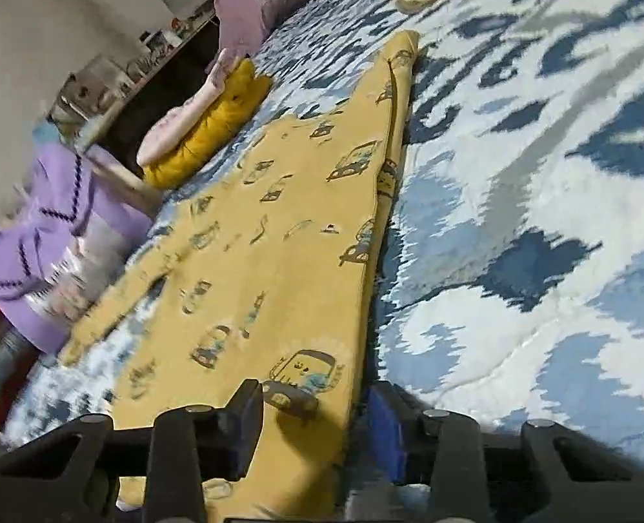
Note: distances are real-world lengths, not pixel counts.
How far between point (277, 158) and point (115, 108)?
1.293 m

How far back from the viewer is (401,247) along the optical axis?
19.6cm

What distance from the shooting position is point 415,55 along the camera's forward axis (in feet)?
1.033

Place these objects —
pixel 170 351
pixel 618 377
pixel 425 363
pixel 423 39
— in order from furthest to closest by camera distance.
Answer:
pixel 423 39, pixel 170 351, pixel 425 363, pixel 618 377

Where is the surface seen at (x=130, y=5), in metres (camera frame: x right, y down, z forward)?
(-0.902, -1.227, 1.934)

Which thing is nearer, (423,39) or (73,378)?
(423,39)

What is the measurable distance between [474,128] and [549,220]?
8.7 cm

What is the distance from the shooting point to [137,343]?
1.161 feet

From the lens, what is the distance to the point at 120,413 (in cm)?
29.2

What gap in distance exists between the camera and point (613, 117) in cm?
14.7

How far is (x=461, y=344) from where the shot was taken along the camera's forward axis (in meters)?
0.141

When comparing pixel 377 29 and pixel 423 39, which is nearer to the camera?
pixel 423 39

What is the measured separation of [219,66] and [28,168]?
150.3cm

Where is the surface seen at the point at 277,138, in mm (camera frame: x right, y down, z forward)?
(-39, -107, 409)

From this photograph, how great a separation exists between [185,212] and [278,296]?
0.270 metres

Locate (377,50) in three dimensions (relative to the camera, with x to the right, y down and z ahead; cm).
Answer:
(5.1, -19.3, 41.1)

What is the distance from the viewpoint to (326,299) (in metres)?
0.197

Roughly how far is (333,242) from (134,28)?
233.5 cm

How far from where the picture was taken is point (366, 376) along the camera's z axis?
0.163 m

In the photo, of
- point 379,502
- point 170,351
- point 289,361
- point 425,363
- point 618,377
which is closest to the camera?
point 618,377

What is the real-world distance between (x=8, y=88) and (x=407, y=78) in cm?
209.6

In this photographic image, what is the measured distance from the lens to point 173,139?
0.597 m
